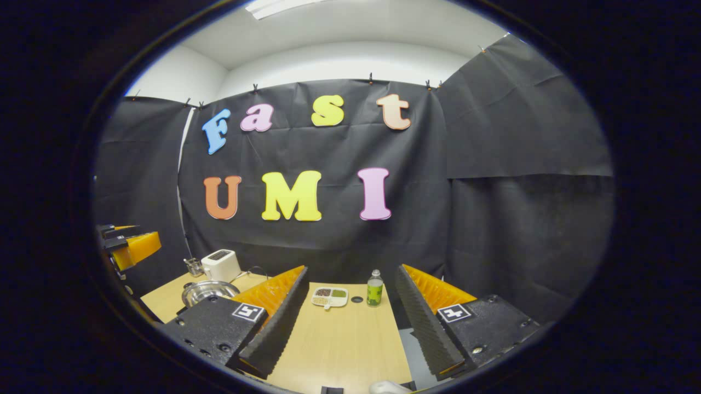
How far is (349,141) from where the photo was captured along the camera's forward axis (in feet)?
3.097

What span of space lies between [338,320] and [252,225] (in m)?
0.766

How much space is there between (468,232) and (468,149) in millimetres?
474

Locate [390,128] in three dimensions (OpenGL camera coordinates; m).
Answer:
(0.227, 0.482, -0.925)

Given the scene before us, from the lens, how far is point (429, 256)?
0.929 metres

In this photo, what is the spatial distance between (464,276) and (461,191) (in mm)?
511

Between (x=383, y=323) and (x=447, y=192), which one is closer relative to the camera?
(x=383, y=323)

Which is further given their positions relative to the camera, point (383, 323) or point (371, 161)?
point (371, 161)

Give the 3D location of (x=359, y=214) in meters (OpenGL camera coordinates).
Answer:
(0.042, -0.081, -0.942)

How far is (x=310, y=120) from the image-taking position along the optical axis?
939mm

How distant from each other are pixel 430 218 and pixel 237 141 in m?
1.319

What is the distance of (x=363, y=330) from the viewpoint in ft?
1.543

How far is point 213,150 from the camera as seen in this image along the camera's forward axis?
2.917 ft

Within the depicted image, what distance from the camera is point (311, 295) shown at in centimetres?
69.9

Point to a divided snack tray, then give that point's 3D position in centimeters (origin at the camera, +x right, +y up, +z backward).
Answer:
(329, 296), at (-9.8, -48.9, -68.9)

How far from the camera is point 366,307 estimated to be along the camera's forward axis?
2.017ft

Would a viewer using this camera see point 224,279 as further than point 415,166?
No

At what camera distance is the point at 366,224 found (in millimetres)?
941
